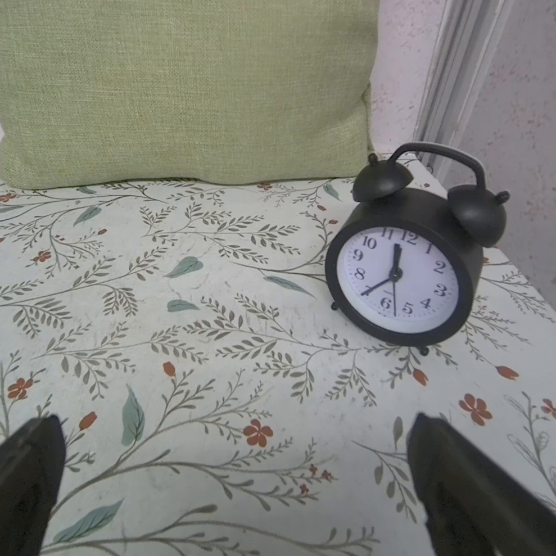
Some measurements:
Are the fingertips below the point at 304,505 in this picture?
No.
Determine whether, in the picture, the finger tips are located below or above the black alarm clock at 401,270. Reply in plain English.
In the picture, the finger tips are below the black alarm clock at 401,270.
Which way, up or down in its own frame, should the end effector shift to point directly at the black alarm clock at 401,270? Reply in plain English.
In the tool frame, pointing straight at the black alarm clock at 401,270 requires the gripper to move down.
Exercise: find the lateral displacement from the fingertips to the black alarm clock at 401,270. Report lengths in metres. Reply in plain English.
Seen from the wrist camera, the black alarm clock at 401,270 is offset from the fingertips by 0.099 metres right.
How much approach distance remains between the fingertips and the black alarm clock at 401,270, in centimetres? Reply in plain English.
The remaining forward travel before the fingers are even with the black alarm clock at 401,270 is 13.2 centimetres.
